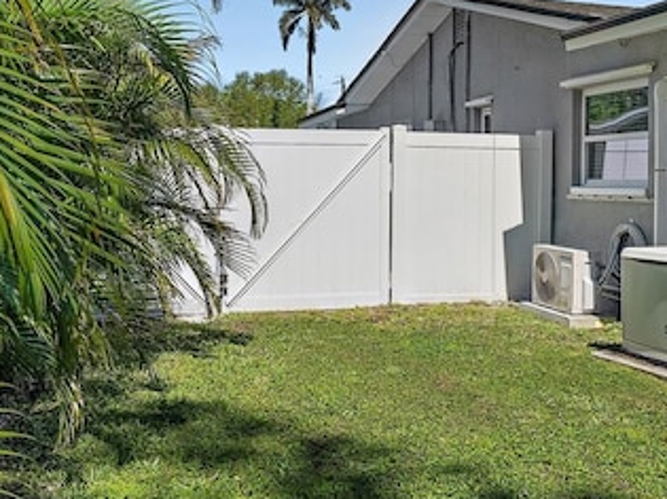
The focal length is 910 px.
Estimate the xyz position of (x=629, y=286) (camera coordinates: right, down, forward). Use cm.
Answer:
(230, 30, 686)

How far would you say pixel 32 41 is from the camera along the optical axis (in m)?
2.94

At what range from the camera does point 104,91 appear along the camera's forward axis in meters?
4.85

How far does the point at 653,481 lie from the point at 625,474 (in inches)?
5.9

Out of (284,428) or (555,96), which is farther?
(555,96)

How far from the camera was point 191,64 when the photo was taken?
17.9 ft

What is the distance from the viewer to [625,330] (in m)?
7.01

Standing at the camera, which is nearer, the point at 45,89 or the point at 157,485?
the point at 45,89

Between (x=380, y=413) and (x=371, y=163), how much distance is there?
4.75 meters

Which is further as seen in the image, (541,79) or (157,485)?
(541,79)

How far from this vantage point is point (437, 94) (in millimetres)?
15201

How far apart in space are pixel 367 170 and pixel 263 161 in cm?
113

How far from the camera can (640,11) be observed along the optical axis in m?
8.29

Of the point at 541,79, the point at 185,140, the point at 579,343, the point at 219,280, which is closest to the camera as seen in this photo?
the point at 185,140

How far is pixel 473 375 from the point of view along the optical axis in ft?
21.7

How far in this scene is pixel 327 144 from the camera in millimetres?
9842

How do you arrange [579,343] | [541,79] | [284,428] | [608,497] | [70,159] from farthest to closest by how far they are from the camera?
1. [541,79]
2. [579,343]
3. [284,428]
4. [608,497]
5. [70,159]

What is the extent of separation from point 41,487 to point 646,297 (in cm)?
431

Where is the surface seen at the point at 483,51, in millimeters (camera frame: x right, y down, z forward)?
(2212, -2928, 13148)

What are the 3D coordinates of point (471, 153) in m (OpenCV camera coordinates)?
(1.58, -1.11, 10.31)

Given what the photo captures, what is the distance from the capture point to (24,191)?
2301mm

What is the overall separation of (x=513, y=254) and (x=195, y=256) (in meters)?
4.52

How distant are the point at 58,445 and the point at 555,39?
8.02m
